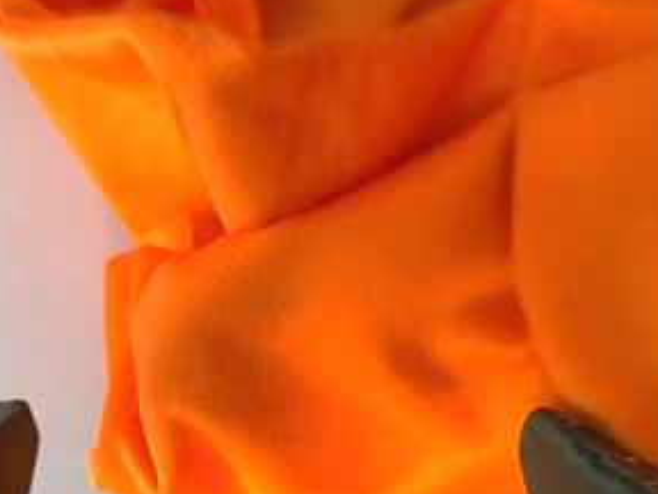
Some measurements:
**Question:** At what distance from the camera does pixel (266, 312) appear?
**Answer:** 5.5 inches

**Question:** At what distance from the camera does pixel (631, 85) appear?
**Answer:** 5.0 inches

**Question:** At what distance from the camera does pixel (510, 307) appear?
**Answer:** 5.5 inches

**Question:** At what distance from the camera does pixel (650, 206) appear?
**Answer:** 4.8 inches

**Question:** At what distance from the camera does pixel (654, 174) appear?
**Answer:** 4.8 inches

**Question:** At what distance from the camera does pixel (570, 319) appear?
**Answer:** 5.1 inches

